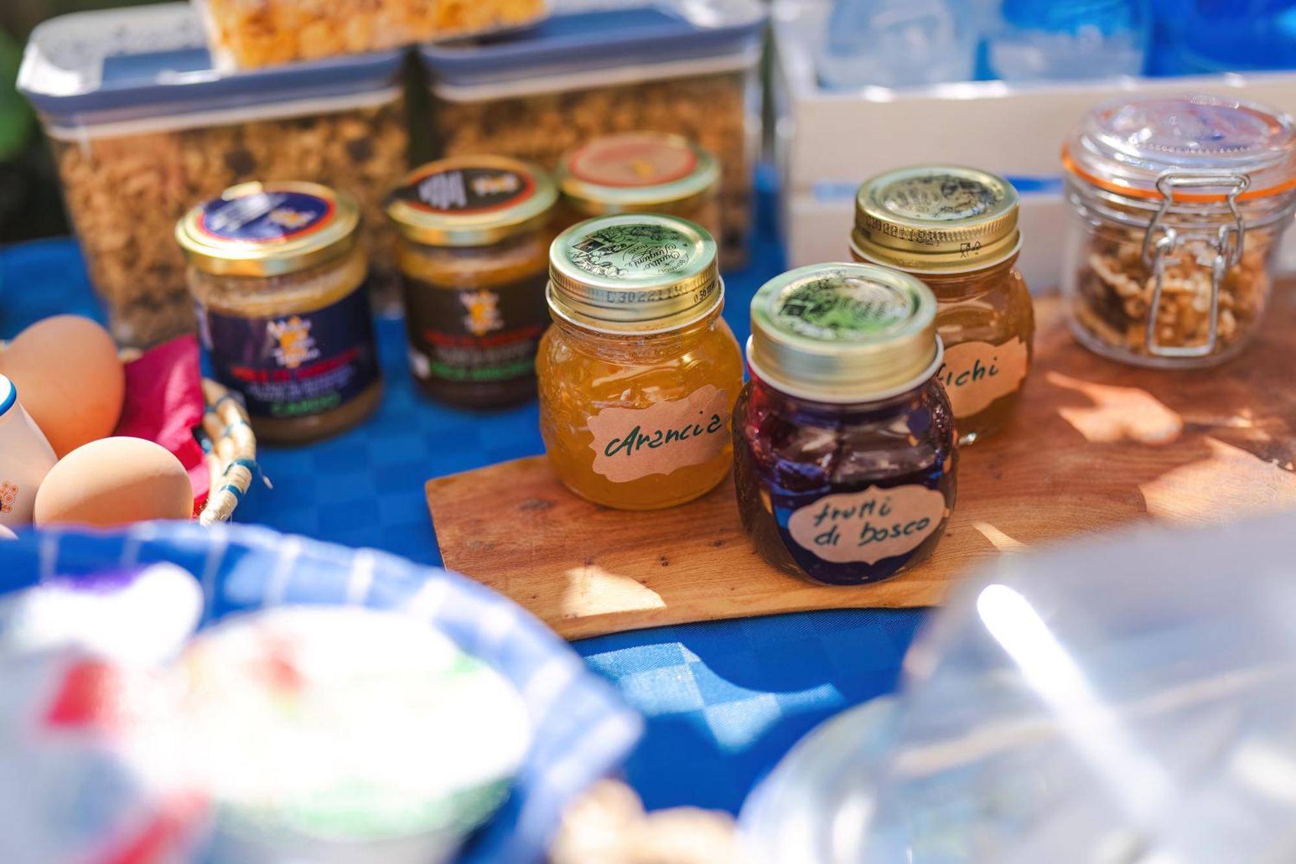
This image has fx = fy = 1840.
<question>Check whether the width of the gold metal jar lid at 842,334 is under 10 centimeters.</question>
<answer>Yes.</answer>
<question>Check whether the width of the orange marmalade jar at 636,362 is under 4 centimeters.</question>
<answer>No.</answer>
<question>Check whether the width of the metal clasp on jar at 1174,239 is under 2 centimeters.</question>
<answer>No.</answer>
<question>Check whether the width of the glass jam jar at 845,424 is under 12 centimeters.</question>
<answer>Yes.</answer>
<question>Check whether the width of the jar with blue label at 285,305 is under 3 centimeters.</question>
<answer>No.</answer>
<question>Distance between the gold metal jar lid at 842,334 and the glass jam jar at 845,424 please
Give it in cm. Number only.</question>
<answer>2.8</answer>
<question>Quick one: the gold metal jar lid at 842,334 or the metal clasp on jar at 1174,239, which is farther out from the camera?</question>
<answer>metal clasp on jar</answer>
